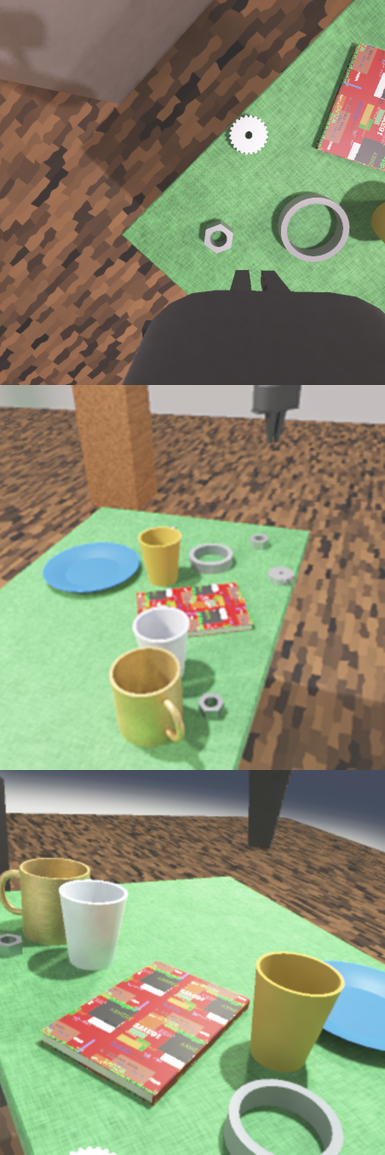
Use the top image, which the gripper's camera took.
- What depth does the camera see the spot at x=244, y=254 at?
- Somewhere near 436 mm.
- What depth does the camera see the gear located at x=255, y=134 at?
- Somewhere near 380 mm.
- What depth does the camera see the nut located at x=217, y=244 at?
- Somewhere near 426 mm.
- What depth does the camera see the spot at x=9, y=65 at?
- Somewhere near 554 mm.
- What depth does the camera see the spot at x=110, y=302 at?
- Somewhere near 1364 mm.
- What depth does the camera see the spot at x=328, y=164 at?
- Somewhere near 393 mm.
